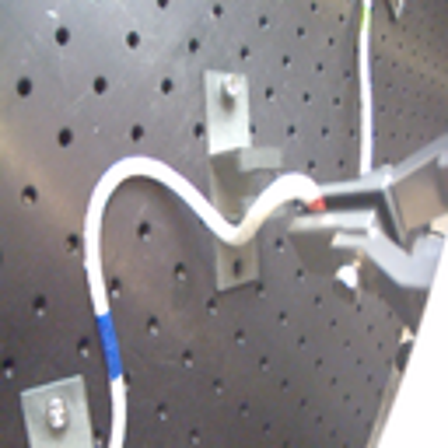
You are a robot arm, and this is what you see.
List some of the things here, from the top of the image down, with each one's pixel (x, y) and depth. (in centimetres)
1. gray metal bracket: [236, 159]; 16.5 cm
2. gray metal bracket: [57, 414]; 13.2 cm

